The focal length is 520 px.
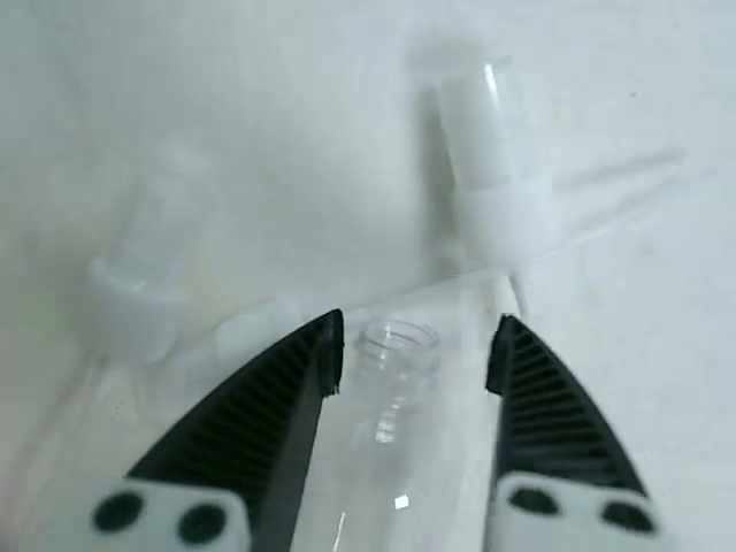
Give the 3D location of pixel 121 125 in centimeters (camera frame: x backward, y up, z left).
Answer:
(-12.8, 3.7, 6.3)

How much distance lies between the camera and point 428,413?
0.495 feet

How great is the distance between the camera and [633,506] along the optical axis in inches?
2.95

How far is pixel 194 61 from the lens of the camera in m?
0.125

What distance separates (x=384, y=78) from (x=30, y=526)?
16.6 centimetres

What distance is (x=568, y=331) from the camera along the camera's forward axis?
14.5 centimetres

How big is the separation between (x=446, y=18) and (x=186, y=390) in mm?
118

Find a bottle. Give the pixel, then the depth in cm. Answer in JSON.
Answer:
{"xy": [397, 360], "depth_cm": 14.6}

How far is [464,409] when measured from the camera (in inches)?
5.94

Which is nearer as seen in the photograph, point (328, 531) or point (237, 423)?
point (237, 423)

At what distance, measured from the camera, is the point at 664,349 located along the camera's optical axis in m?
0.148

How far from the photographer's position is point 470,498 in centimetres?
15.9

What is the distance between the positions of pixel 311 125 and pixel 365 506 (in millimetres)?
112

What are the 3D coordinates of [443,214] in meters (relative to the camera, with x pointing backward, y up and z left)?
(-0.136, 0.016, -0.017)

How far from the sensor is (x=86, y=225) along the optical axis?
0.438 feet

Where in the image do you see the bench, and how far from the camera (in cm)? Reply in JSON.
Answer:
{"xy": [230, 114], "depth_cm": 12.8}

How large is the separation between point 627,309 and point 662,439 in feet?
0.143

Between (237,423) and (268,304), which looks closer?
(237,423)
